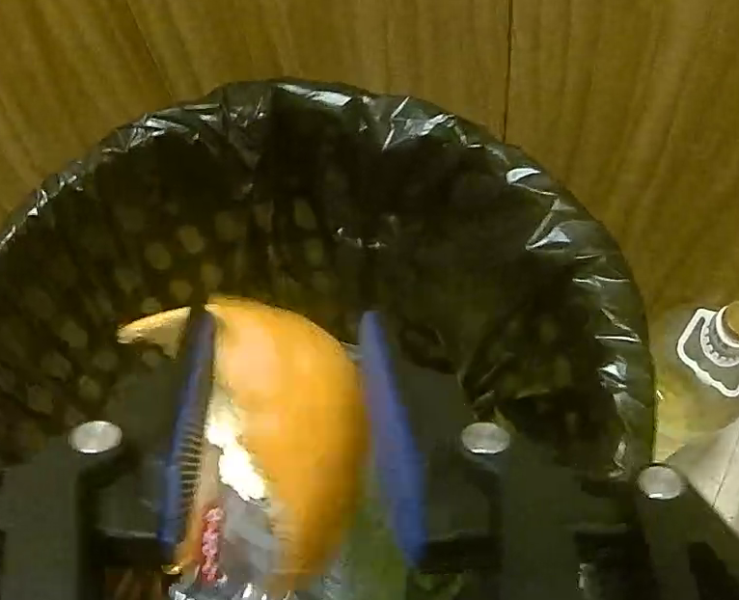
Q1. Which is at a greater distance from the camera, the spot at pixel 666,536 or the spot at pixel 74,207? Reply in plain English.
A1. Of the spot at pixel 666,536 and the spot at pixel 74,207, the one farther from the camera is the spot at pixel 74,207.

Q2. Which of the spot at pixel 471,349 and the spot at pixel 639,311 is at the front, depth-wise? Reply in plain English.
A2. Of the spot at pixel 471,349 and the spot at pixel 639,311, the lower depth value goes to the spot at pixel 639,311.

Q3. Tell me which of the spot at pixel 53,322 and the spot at pixel 308,373 sits nearer to the lens. Reply in plain English.
A3. Weighing the spot at pixel 53,322 against the spot at pixel 308,373 for camera distance, the nearer is the spot at pixel 308,373.

Q4. How far into the scene is the spot at pixel 295,504, counting from the camera? Give it in centimeters. Reply in plain English.
A4. The spot at pixel 295,504 lies at roughly 10.2 cm from the camera.

Q5. Please give distance of the spot at pixel 74,207 from the spot at pixel 639,311. Give it in centimeters. Reply in plain English.
A5. Going straight from the spot at pixel 74,207 to the spot at pixel 639,311 covers 23.3 cm.

